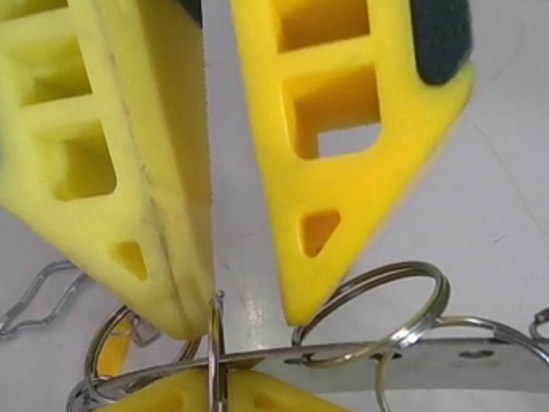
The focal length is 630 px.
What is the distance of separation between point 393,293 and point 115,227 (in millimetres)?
202

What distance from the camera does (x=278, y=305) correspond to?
0.960 feet

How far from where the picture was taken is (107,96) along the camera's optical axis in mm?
75

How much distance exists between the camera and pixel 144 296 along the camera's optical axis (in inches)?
3.27

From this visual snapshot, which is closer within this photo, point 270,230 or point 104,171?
point 104,171

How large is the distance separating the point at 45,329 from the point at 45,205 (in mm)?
314

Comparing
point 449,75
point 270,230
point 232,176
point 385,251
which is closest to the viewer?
point 449,75

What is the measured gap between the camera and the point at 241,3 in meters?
0.070

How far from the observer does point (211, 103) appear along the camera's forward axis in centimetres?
37.7

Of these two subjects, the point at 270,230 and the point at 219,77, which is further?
the point at 219,77

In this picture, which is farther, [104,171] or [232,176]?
[232,176]

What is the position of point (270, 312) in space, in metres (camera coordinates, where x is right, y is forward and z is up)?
(-0.002, 0.293, -0.049)

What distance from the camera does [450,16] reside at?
0.225 ft

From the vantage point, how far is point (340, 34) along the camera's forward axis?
79 millimetres

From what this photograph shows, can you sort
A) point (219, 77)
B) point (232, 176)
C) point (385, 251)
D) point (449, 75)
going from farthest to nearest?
point (219, 77), point (232, 176), point (385, 251), point (449, 75)

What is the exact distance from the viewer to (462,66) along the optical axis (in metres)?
0.071

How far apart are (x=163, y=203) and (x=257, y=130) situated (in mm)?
17

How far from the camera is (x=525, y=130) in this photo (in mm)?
267

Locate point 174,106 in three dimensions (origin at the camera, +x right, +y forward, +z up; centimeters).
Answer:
(-1.5, 9.5, 1.5)

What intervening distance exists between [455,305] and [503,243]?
0.030 meters

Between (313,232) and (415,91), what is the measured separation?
2.1 cm

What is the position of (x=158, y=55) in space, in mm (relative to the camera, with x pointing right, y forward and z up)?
(-17, 91, 22)
